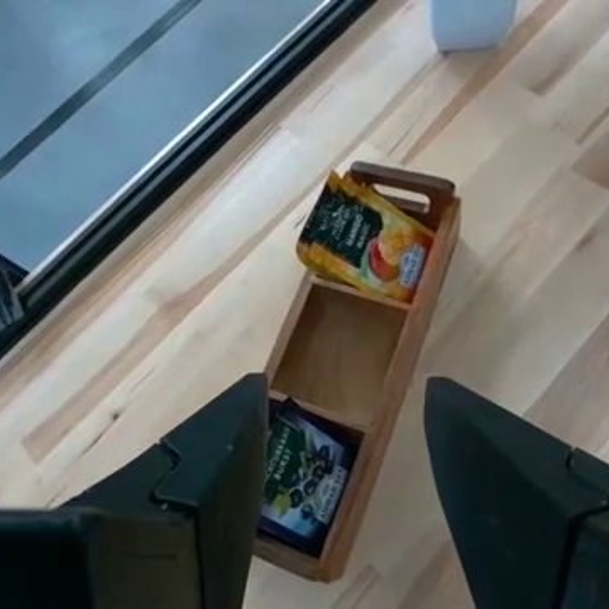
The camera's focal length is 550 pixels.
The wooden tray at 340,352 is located 10 inches from the end effector's fingertips.
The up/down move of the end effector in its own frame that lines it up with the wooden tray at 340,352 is 4 inches down.
